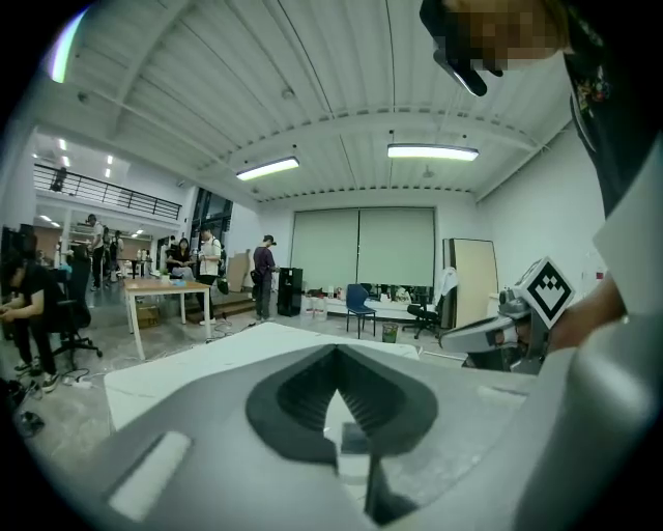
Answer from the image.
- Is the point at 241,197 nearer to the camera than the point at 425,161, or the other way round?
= point at 425,161
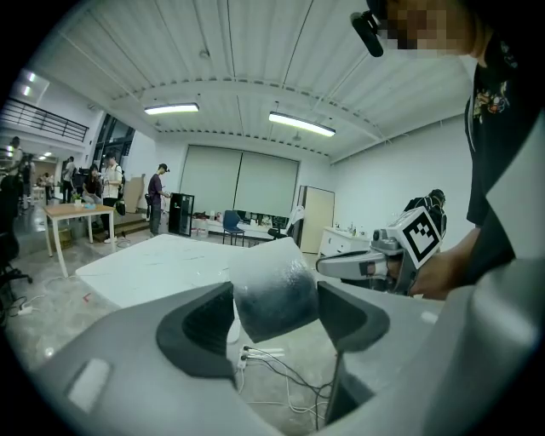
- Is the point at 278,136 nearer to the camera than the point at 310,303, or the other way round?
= point at 310,303
